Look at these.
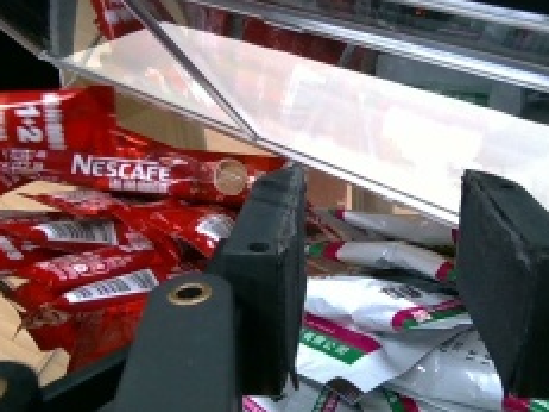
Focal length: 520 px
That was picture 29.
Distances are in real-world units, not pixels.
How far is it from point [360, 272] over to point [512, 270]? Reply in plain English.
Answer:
It's about 11.5 centimetres.
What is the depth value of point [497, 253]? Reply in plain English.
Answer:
The depth is 7.4 centimetres.
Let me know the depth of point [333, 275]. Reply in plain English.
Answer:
About 17.0 centimetres.
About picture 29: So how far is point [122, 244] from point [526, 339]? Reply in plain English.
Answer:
approx 16.2 centimetres
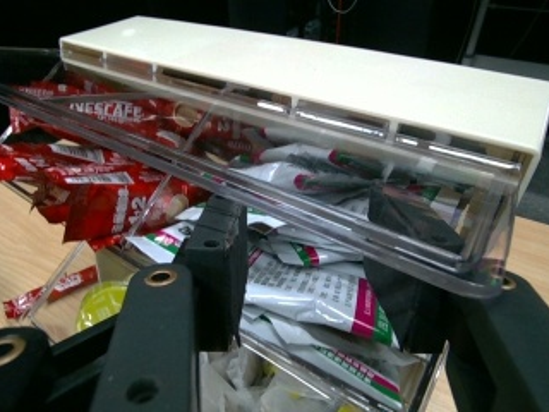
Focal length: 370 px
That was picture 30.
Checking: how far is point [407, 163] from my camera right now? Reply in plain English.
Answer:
Close to 13.2 centimetres.
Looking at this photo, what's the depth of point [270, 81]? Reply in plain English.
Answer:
16.5 centimetres from the camera.
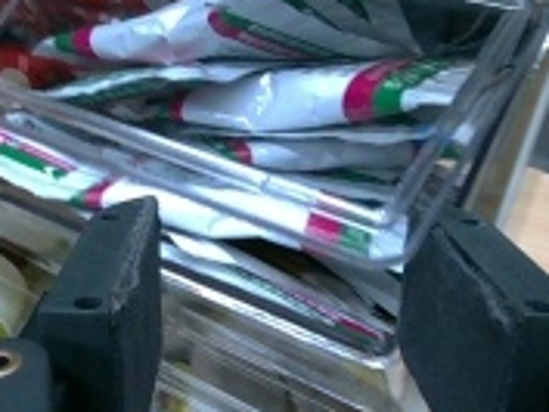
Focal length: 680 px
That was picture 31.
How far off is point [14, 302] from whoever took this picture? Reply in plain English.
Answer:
Somewhere near 28.7 centimetres.
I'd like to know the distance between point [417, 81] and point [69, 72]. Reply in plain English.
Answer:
About 9.5 centimetres, straight-line.
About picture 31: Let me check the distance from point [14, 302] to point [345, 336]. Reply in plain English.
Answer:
The distance is about 21.5 centimetres.
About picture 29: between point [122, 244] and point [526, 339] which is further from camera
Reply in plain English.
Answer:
Farther: point [122, 244]
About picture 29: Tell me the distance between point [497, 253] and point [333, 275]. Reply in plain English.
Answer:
Somewhere around 9.9 centimetres.
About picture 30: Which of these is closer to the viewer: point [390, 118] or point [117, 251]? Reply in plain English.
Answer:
Point [390, 118] is closer.
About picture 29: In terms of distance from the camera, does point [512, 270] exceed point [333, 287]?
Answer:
no
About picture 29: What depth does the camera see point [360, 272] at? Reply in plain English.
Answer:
I'd say 18.3 centimetres.
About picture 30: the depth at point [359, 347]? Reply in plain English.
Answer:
The camera is 13.0 centimetres from point [359, 347].
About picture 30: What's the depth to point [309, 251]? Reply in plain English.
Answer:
Somewhere near 15.7 centimetres.
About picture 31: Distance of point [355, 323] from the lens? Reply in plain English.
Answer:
About 11.8 centimetres from the camera.
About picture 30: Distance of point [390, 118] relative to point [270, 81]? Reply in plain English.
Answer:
Close to 5.7 centimetres.
